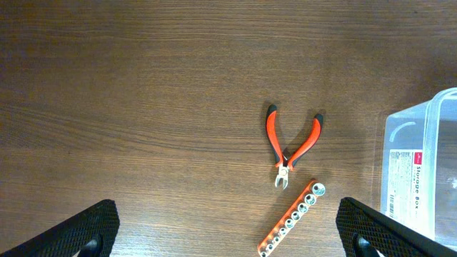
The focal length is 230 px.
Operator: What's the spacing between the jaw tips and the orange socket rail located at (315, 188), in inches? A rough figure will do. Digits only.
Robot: 9
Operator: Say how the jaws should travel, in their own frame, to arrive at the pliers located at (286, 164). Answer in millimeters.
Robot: 76 right, 105 down, 184 forward
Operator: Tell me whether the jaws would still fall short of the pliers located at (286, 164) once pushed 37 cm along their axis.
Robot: no
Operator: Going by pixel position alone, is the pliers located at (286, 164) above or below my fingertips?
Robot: above
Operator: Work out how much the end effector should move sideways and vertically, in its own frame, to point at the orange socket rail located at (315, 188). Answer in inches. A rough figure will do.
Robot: 4 right, 5 down
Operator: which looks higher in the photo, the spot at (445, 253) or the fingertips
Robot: the fingertips
